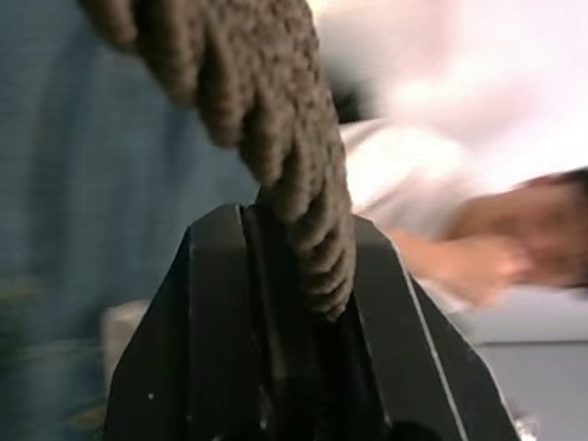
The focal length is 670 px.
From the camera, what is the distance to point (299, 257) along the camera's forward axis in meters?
0.064

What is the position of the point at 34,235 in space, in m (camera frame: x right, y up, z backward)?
(-0.072, -0.004, -0.177)

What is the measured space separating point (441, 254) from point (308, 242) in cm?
86.1

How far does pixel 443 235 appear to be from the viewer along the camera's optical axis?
981 millimetres

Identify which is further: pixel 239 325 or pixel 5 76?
pixel 5 76

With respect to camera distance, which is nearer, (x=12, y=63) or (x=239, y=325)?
(x=239, y=325)

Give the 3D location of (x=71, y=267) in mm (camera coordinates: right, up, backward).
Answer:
(-68, -14, -196)

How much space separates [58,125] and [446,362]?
160 mm

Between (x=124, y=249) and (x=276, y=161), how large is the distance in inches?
7.16

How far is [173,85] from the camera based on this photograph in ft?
0.179

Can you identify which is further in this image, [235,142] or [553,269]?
[553,269]

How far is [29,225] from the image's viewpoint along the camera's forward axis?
176 mm

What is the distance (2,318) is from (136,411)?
0.376 feet

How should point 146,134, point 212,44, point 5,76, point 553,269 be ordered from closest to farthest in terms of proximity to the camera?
point 212,44, point 5,76, point 146,134, point 553,269

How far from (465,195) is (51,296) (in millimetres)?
869

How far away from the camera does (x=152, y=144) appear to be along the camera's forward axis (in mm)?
261

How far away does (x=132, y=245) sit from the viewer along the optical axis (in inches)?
9.35

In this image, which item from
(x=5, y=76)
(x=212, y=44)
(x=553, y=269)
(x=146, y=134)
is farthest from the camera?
(x=553, y=269)

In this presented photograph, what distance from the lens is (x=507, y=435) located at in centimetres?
6.3

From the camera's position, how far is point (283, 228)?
80 mm

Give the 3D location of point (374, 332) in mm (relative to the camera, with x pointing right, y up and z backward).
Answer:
(8, -11, -66)

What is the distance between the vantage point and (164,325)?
2.67 inches

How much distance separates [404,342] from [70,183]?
0.156 meters
